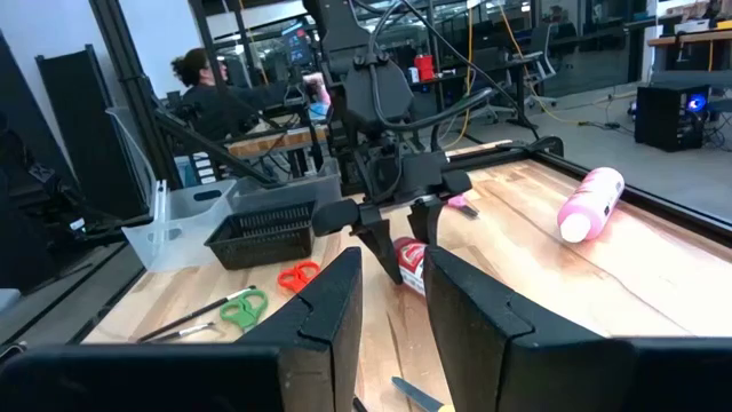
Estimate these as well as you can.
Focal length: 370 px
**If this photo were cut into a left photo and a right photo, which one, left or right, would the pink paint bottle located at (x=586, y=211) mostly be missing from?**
Left.

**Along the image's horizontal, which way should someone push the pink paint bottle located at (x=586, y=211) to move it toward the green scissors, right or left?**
Left.

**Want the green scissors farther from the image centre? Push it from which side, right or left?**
Right.

